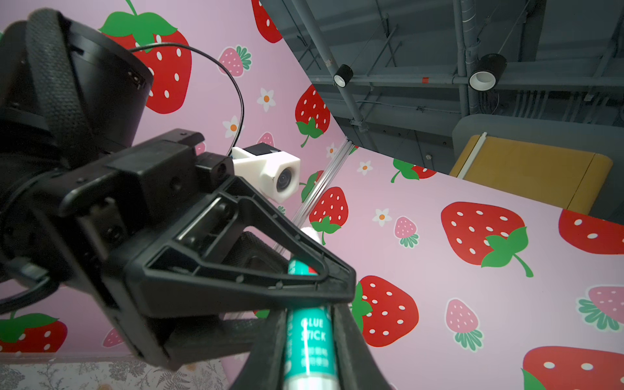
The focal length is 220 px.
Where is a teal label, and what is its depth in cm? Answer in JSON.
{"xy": [310, 356], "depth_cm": 7.2}
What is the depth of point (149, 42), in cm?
44.7
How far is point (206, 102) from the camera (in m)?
0.546
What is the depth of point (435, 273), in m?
0.557
